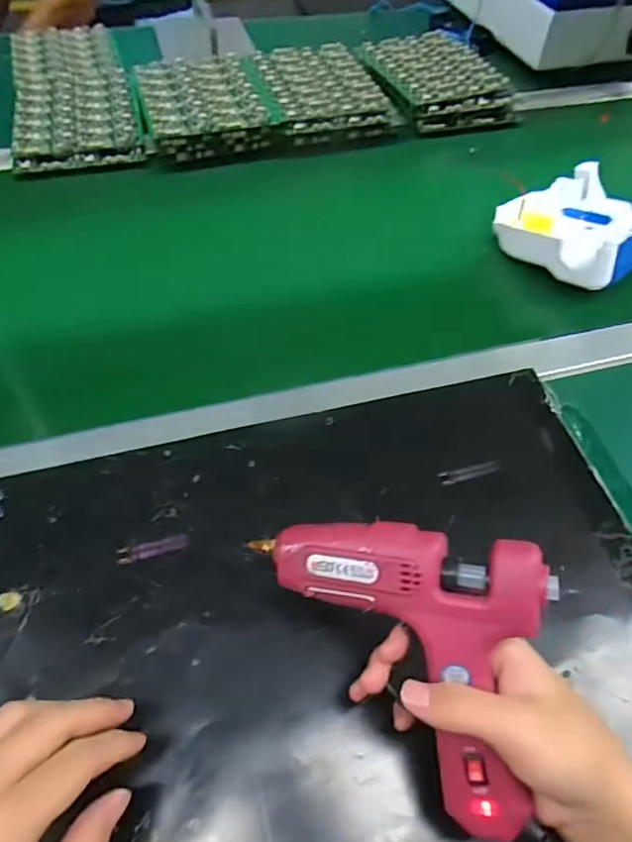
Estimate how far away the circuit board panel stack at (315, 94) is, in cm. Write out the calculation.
Edges: (252, 56), (396, 126)
Real span ≈ 21.6 cm
Span in pixels = sqrt((396 - 252)^2 + (126 - 56)^2) = 160 px
Focal length ≈ 560 px
Distance = focal length * real span / span in pixels = 560 * 21.6 / 160 = 75.6 cm
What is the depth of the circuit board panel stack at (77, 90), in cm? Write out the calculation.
Edges: (75, 28), (75, 170)
Real span ≈ 19.3 cm
Span in pixels = 170 - 28 = 142 px
Distance = focal length * real span / span in pixels = 560 * 19.3 / 142 = 76.1 cm
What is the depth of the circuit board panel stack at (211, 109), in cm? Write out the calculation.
Edges: (145, 123), (265, 103)
Real span ≈ 15.7 cm
Span in pixels = sqrt((265 - 145)^2 + (123 - 103)^2) = 122 px
Distance = focal length * real span / span in pixels = 560 * 15.7 / 122 = 72.1 cm
